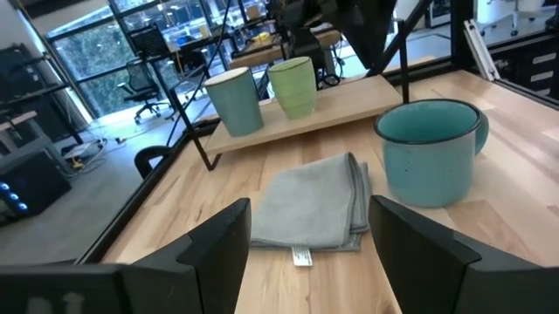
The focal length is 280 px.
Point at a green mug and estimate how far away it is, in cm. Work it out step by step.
Position in the image: (294, 86)
Endpoints: (288, 60), (302, 117)
Size in pixels = sqrt((302 - 288)^2 + (117 - 60)^2) = 59 px
Real size ≈ 12.0 cm
Depth = focal length * real size / size in pixels = 280 * 12.0 / 59 = 56.9 cm
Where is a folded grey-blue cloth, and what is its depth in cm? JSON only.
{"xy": [319, 205], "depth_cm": 37.4}
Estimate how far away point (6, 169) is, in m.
2.610
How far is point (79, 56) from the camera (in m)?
4.427
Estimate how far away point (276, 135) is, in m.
0.550
